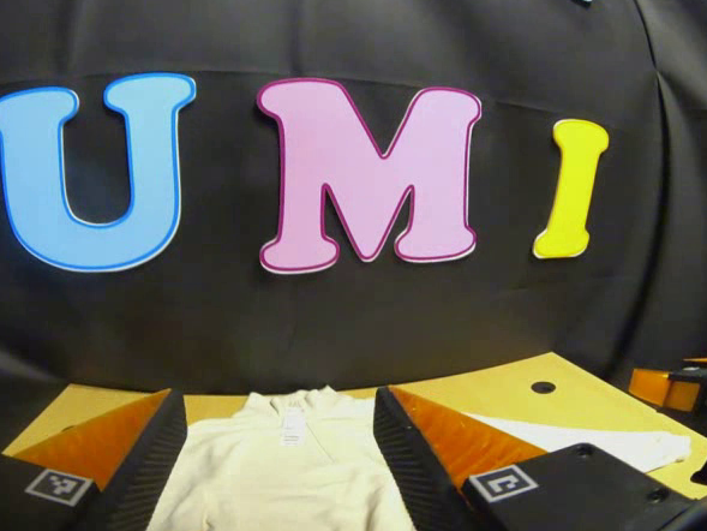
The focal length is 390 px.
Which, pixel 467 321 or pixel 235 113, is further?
pixel 467 321

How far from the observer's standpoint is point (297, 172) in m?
0.51

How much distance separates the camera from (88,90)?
0.39m

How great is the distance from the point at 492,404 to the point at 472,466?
2.201 ft

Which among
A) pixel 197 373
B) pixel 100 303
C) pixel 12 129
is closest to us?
pixel 12 129

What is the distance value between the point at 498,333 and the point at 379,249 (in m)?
0.35

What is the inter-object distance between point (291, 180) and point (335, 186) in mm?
64

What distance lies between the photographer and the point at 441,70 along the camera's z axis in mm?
498

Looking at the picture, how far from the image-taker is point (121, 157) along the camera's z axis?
0.44 m

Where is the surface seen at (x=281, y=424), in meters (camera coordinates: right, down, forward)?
(-0.110, 0.316, 0.605)

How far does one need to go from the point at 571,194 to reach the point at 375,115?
0.41 meters

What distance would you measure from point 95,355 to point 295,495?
0.47m

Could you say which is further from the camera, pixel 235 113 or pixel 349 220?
pixel 349 220

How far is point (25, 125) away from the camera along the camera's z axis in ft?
1.22

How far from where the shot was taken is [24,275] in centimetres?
46.2

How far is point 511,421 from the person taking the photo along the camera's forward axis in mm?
604

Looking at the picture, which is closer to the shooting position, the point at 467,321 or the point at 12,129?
the point at 12,129

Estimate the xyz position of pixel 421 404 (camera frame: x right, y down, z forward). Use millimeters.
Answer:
(28, 60, 138)

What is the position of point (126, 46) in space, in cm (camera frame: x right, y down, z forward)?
(-30.4, -34.6, 38.1)

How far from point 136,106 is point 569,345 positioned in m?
1.02

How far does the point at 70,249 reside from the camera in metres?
0.45

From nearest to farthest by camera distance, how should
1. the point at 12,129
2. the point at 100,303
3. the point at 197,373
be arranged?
1. the point at 12,129
2. the point at 100,303
3. the point at 197,373

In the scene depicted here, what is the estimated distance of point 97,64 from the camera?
14.86 inches
